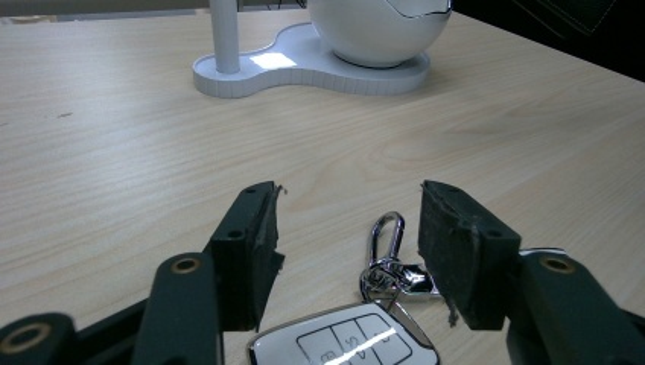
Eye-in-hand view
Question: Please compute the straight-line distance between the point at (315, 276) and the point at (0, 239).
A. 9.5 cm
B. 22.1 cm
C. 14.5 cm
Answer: C

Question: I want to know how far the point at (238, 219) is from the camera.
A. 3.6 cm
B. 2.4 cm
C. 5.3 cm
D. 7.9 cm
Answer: D

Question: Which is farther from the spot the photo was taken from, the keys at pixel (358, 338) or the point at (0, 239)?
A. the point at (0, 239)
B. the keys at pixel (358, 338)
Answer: A

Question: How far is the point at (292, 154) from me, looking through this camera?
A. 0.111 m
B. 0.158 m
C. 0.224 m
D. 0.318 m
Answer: C

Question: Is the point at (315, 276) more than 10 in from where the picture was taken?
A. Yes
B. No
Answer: B

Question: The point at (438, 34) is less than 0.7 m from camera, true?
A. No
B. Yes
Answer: B

